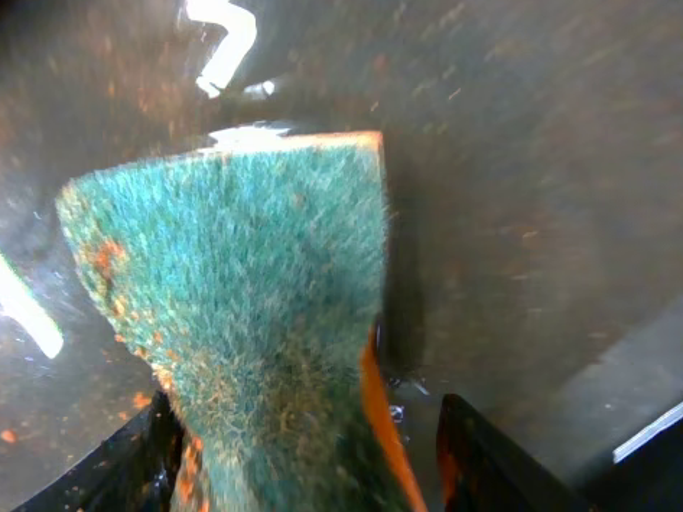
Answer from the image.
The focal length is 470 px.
Input: The spot at x=136, y=322 is how far from the spot at x=169, y=245? In millimetres, please. Number only.
Output: 14
Input: how far the spot at x=633, y=257 from the spot at x=488, y=329
In millimetres, please. Number only.
Output: 38
Input: the camera and the spot at x=654, y=62 more than 190 millimeters apart? Answer yes or no.
Output: no
Input: Between the spot at x=136, y=322 and the spot at x=633, y=257, which is at greater depth?
Output: spot at x=633, y=257
Input: Can you tell if the spot at x=488, y=329 is closer to the camera than the spot at x=331, y=387? Answer yes or no.
Output: no
Input: Depth estimate for the spot at x=169, y=245, please. In millimetres, please. Number only.
Output: 71
Input: Report the point-to-point distance between the spot at x=331, y=387 and the spot at x=654, y=62. In millimetres, please. Number only.
Output: 98
